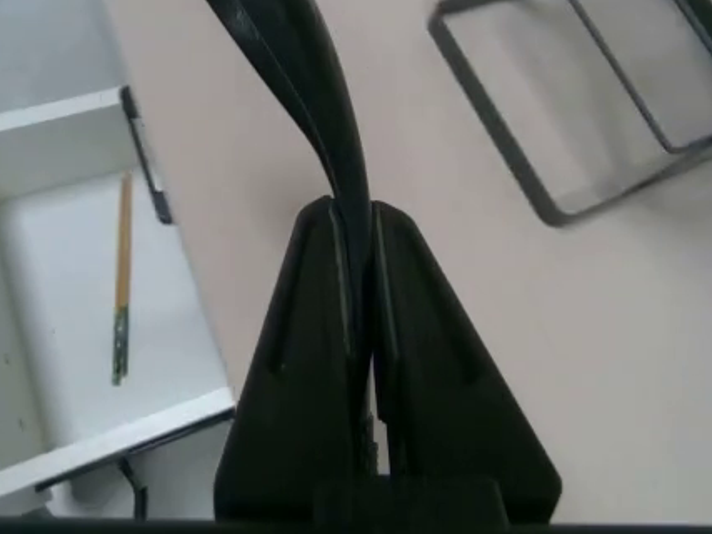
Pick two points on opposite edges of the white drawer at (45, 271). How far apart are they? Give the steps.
Actual size ~ 33.4 cm
Endpoints: (16, 111), (81, 466)
Apparent size = sqrt((81 - 16)**2 + (466 - 111)**2) = 361 px
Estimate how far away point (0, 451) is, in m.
0.453
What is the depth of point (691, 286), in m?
0.290
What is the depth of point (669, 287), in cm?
28.5
